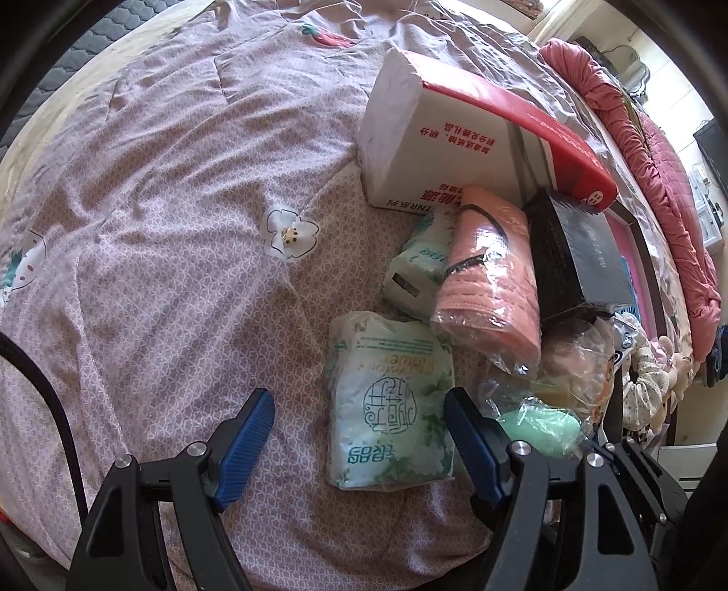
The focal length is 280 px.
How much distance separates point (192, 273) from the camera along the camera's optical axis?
11.1cm

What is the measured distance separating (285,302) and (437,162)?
99 millimetres

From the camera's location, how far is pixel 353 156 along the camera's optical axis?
160 mm

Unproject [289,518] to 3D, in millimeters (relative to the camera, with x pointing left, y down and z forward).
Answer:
(32, 89, 98)

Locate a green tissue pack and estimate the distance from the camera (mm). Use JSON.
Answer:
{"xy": [391, 400], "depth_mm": 108}

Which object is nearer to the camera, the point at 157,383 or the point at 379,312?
the point at 157,383

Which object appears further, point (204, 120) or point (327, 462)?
point (204, 120)

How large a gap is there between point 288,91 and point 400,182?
0.128 meters

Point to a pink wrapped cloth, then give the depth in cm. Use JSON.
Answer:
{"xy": [492, 272], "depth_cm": 9.3}

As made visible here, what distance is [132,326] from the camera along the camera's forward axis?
0.096 m

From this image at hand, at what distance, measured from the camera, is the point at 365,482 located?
0.305 feet

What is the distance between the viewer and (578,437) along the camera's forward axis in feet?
0.291

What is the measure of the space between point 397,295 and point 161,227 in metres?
0.126

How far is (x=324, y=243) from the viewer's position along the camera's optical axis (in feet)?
0.446

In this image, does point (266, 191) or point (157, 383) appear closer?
point (157, 383)

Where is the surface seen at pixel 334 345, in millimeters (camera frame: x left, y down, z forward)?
(12, 12, 123)

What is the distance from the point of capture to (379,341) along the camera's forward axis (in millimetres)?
116

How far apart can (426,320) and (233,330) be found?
8.5cm

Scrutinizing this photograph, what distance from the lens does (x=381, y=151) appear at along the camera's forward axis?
12.9 centimetres

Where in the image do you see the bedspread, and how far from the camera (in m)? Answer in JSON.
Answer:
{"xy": [159, 204], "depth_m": 0.115}
